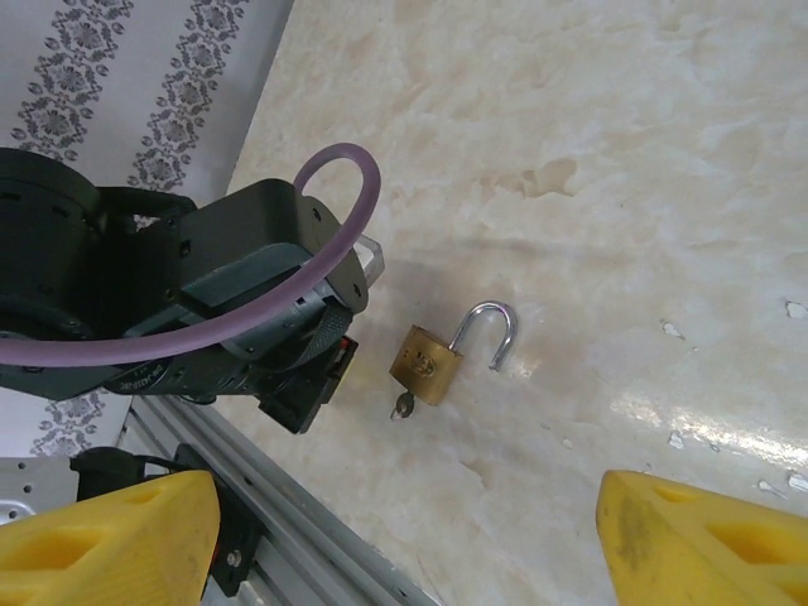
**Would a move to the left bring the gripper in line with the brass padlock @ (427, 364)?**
No.

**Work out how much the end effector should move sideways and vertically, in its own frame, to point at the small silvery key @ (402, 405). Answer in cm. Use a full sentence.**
In the gripper's own frame, pointing the fingers straight at the small silvery key @ (402, 405) calls for a shift of 0.1 centimetres left and 14.4 centimetres down.

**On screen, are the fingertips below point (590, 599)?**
No.

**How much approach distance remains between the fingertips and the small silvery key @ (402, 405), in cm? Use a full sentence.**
The small silvery key @ (402, 405) lies ahead of the gripper tips, along the gripper axis, by 22.0 centimetres.

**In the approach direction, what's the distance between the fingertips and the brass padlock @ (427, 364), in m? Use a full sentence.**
Only counting the approach direction, the brass padlock @ (427, 364) is forward of the fingertip plane by 0.216 metres.

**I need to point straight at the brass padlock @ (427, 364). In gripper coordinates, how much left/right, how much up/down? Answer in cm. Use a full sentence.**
In the end effector's frame, pointing the fingers straight at the brass padlock @ (427, 364) calls for a shift of 1.6 centimetres right and 10.7 centimetres down.

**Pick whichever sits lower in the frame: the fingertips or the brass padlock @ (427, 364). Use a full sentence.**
In the frame, the fingertips appear lower than the brass padlock @ (427, 364).

